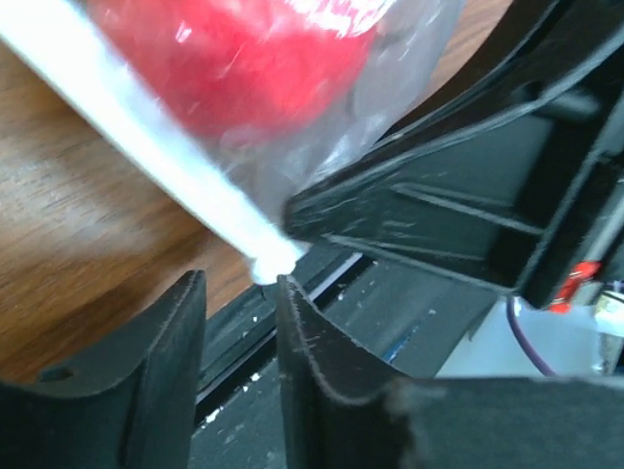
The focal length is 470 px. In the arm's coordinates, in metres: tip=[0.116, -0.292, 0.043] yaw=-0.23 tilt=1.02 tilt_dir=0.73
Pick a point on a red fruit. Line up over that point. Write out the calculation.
Red fruit: at (234, 13)
Where the gripper would land: (179, 269)
Gap right in the image ≈ -0.023 m, after correcting for the viewing angle (in raw pixels, the point is right of the landing spot)
Gap up in the image ≈ 0.073 m
Image right, in the arm's axes = (cos(yaw), sin(yaw)) = (cos(-0.23), sin(-0.23)) = (0.974, -0.228)
Image up, in the arm's axes = (-sin(yaw), cos(yaw)) = (0.228, 0.974)
Move = gap right × image right + gap up × image up = -0.023 × (0.974, -0.228) + 0.073 × (0.228, 0.974) = (-0.006, 0.076) m
Goal = tip + move = (0.116, -0.292) + (-0.006, 0.076) = (0.110, -0.216) m
Length of the move = √((-0.006)² + 0.076²) = 0.076 m
Already lined up (within 0.02 m)? 0.076 ≥ 0.02, so no
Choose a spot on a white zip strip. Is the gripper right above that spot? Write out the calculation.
White zip strip: at (151, 151)
Where the gripper would land: (179, 269)
Gap right in the image ≈ -0.031 m
Gap up in the image ≈ 0.041 m
Image right, in the arm's axes = (cos(yaw), sin(yaw)) = (cos(-0.23), sin(-0.23)) = (0.974, -0.228)
Image up, in the arm's axes = (-sin(yaw), cos(yaw)) = (0.228, 0.974)
Move = gap right × image right + gap up × image up = -0.031 × (0.974, -0.228) + 0.041 × (0.228, 0.974) = (-0.021, 0.047) m
Goal = tip + move = (0.116, -0.292) + (-0.021, 0.047) = (0.095, -0.245) m
Length of the move = √((-0.021)² + 0.047²) = 0.051 m
Lined up (within 0.02 m)? 0.051 ≥ 0.02, so no
